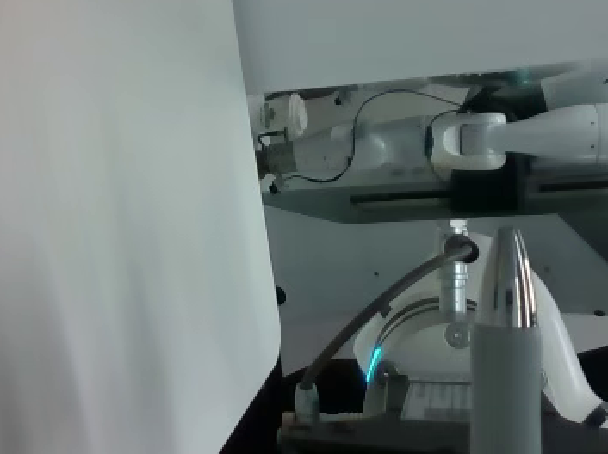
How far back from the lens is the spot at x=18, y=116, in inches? 17.8 in from the camera.
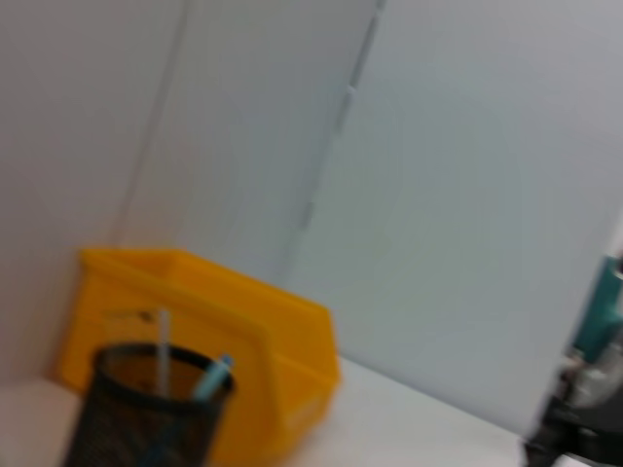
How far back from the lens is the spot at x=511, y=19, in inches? 31.1 in from the camera.
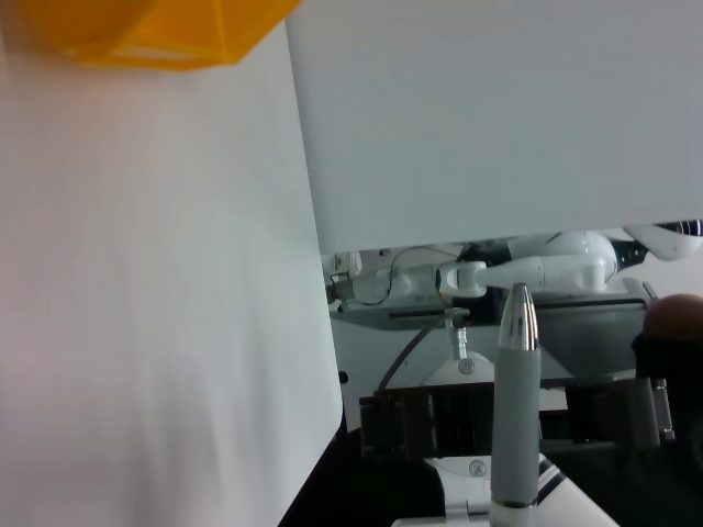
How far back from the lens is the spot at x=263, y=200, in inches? 24.5 in from the camera.
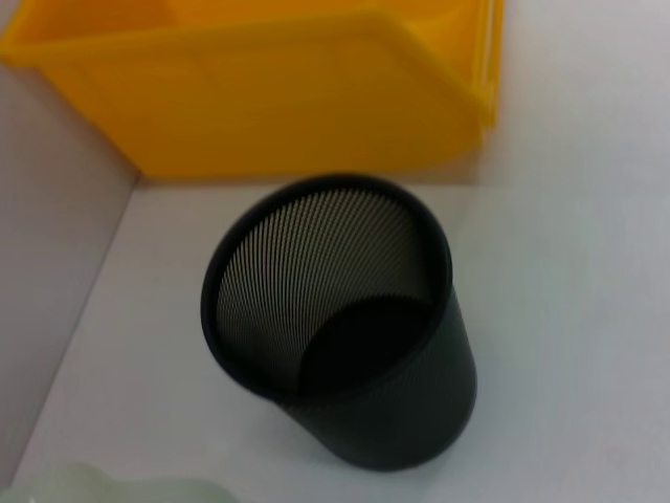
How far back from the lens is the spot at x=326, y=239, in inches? 11.0 in from the camera.
